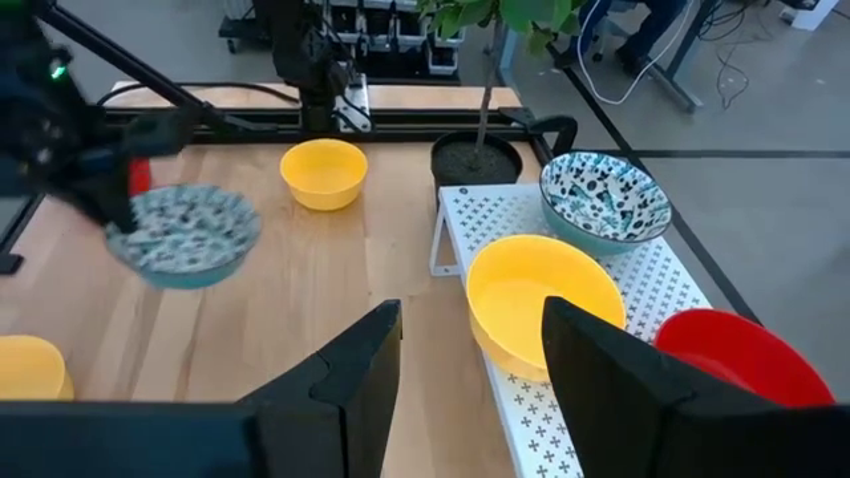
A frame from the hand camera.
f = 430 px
### Left/right offset of the red mini bowl at <709, 337> with respect to the end effector?
right by 211 mm

### Quick one: lateral offset from the jaws to the yellow bowl at <529, 267>?
right by 76 mm

### What is the lateral distance, with direction, from the gripper tips to the white perforated rack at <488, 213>?
right by 50 mm

### find the forward offset of the white perforated rack from the fingertips along the tool axis
326 mm

### Along the gripper frame's vertical axis, how far is the red mini bowl at <709, 337> from where the gripper points?
down by 132 mm

### Question for the scene: gripper goes 500 mm ahead in its facing direction — is the yellow bowl at <529, 267> still beyond it? (Y/N)
N

### Please tell me the depth of the red mini bowl at <709, 337> as seen from the camera.
335 mm

